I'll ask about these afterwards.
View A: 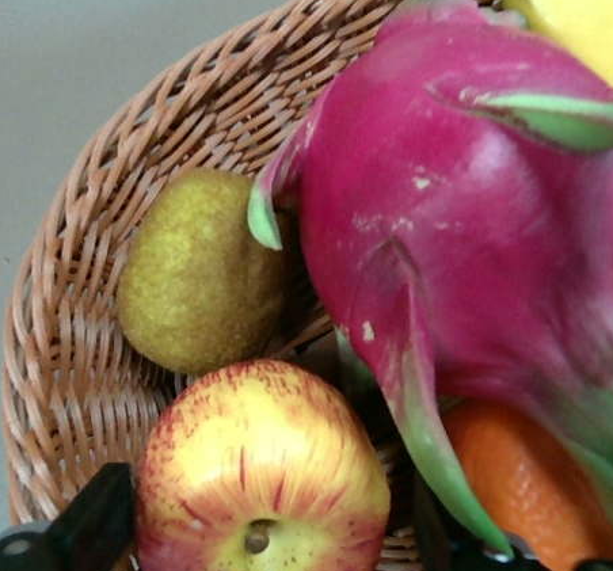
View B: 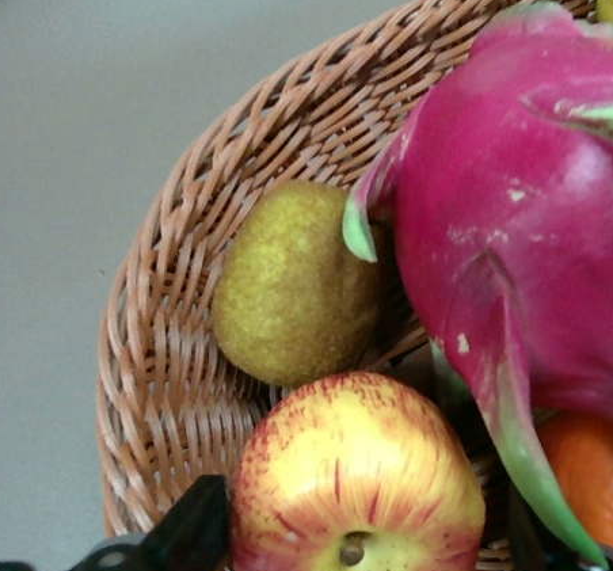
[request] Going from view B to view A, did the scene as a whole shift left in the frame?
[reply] yes
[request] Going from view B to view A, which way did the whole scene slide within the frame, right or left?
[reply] left
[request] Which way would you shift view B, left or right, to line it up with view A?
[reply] left
